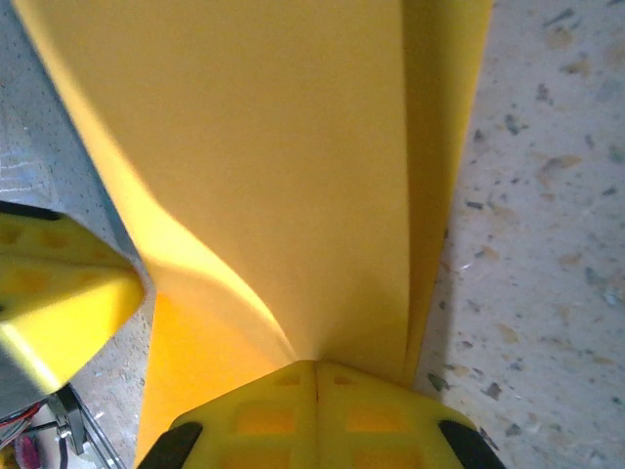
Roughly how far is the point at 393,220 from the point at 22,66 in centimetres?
21.1

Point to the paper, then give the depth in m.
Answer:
(294, 148), 0.078 m

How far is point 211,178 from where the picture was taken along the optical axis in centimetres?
10.1

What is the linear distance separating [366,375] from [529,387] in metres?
0.03

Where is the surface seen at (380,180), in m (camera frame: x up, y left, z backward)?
(0.010, -0.012, -0.067)

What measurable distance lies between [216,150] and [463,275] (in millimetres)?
66

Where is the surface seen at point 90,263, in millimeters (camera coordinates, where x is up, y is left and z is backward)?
(-8, 70, -119)

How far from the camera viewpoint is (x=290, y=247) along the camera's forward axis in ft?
0.29

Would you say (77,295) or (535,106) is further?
(77,295)

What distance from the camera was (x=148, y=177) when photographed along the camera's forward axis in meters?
0.13

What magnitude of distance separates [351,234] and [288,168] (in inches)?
0.78

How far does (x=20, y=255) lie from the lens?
11.2 centimetres

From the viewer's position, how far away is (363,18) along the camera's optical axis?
0.06 meters

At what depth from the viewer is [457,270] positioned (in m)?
0.06

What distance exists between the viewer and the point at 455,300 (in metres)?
0.06

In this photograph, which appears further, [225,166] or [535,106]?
[225,166]

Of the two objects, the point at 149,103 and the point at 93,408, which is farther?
the point at 93,408

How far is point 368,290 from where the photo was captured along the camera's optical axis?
0.248 feet
